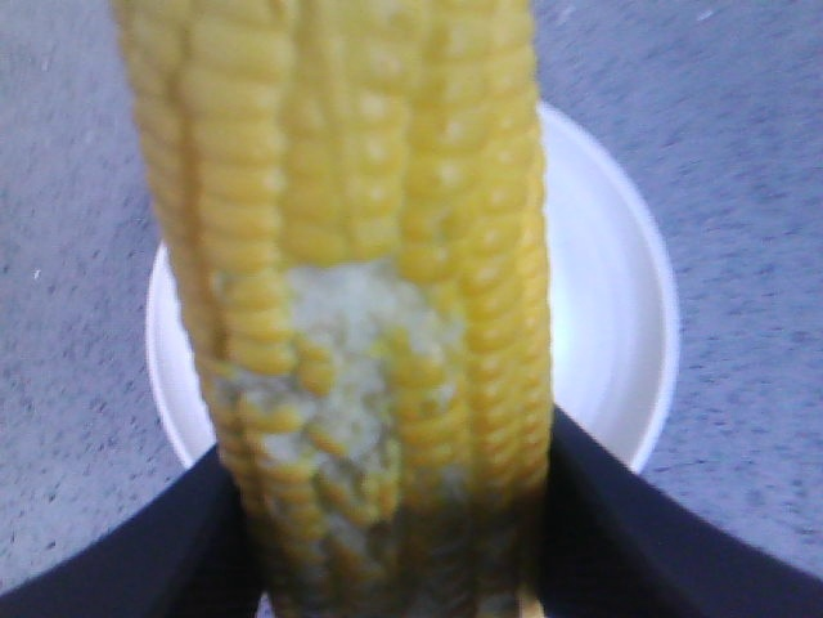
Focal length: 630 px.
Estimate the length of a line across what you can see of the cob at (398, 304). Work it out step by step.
True size ≈ 4.6 cm
Opposite edges: (183, 315), (547, 297)
Apparent size = √((547 − 183)² + (315 − 297)²) = 364 px
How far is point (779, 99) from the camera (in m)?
0.255
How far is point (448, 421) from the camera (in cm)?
7.8
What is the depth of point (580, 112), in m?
0.266
